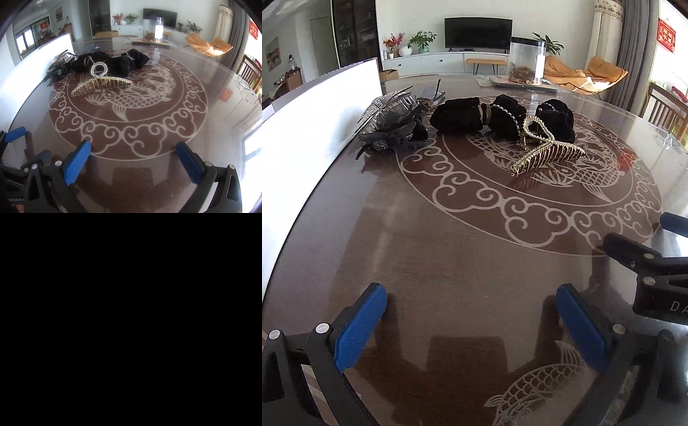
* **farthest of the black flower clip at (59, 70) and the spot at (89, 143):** The black flower clip at (59, 70)
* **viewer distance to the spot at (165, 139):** 4.7in
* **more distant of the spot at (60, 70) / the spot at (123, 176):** The spot at (60, 70)
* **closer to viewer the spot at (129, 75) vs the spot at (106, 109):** The spot at (106, 109)
